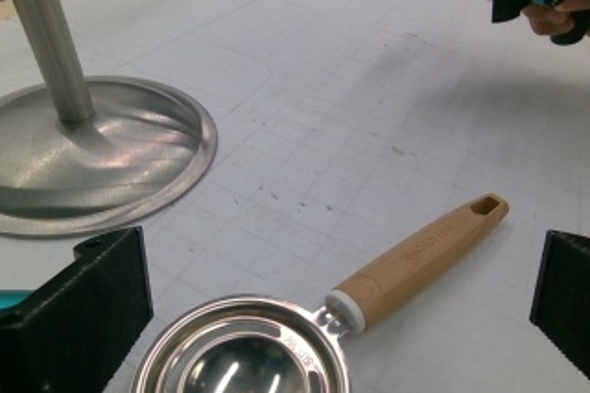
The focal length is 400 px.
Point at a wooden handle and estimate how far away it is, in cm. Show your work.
Pixel: (382, 285)
Endpoints: (414, 234), (441, 274)
Span in the image = sqrt((441 - 414)^2 + (274 - 234)^2) = 48 px
Physical span: about 2.1 cm
Distance from the camera = focal length * physical span / span in the image = 400 * 2.1 / 48 = 17.5 cm
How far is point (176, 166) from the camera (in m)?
0.22
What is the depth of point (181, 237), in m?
0.19
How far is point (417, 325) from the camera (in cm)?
17.2
